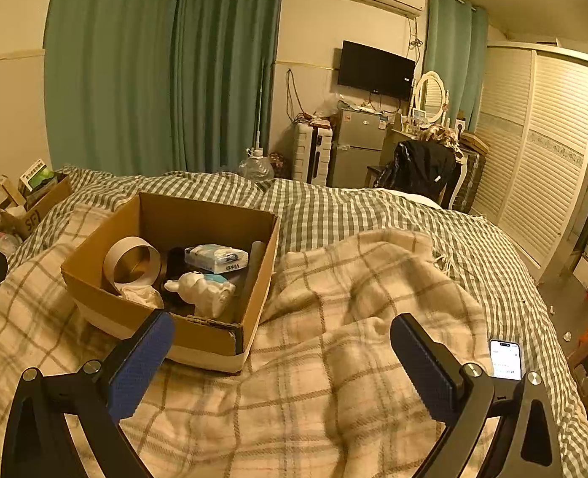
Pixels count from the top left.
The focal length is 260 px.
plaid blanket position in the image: [326, 397]
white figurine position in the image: [204, 292]
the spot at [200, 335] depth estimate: 20.4 centimeters
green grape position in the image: Not in this picture
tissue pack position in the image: [216, 258]
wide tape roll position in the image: [132, 264]
